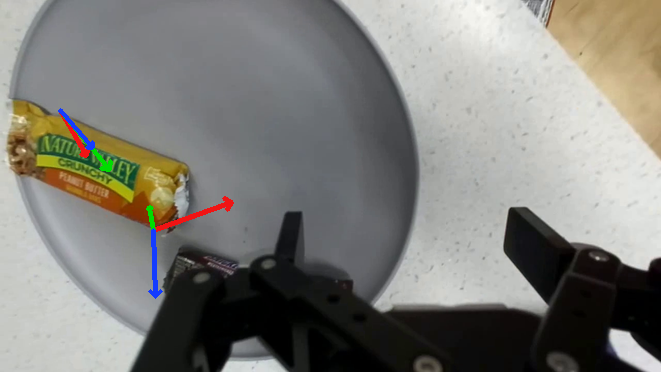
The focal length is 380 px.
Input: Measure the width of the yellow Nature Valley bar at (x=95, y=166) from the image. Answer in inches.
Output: 1.7 inches
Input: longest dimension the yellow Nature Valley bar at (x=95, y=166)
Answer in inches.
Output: 4.7 inches
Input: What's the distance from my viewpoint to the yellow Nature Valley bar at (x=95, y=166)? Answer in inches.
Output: 8.8 inches
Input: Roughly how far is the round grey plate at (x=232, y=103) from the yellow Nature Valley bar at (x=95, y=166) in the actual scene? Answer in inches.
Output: 3.5 inches
